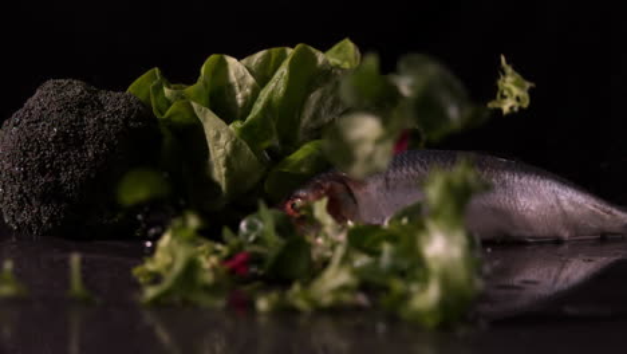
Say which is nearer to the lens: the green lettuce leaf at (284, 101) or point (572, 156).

The green lettuce leaf at (284, 101) is nearer.

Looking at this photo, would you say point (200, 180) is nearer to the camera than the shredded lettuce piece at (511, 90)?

no

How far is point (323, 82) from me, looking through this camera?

About 134 centimeters.

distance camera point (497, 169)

Depth: 128 centimeters.

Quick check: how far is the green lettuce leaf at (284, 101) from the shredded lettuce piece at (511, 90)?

Roughly 39 centimeters.

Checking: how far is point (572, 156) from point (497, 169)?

That's roughly 52 centimeters.

